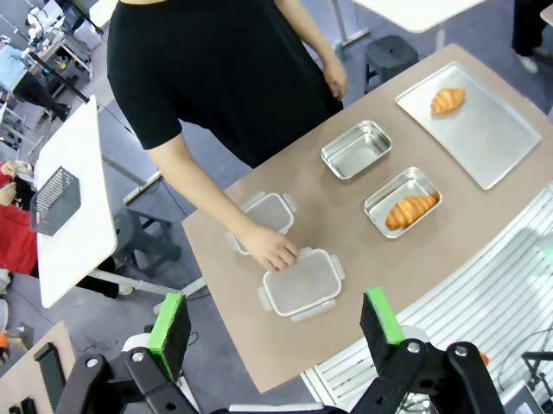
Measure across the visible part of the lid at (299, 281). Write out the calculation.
Real span ≈ 21.2 cm
Edges: (267, 295), (340, 264)
Span in the image = √((340 − 267)² + (295 − 264)²) = 79 px
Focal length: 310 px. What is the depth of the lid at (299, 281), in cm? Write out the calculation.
Distance = focal length × real span ÷ span in the image = 310 × 21.2 ÷ 79 = 83.2 cm
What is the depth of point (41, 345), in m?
1.064
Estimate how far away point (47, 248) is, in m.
1.254
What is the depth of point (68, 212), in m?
1.246
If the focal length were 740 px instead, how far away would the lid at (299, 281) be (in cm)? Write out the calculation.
Distance = focal length × real span ÷ span in the image = 740 × 21.2 ÷ 79 = 198.6 cm
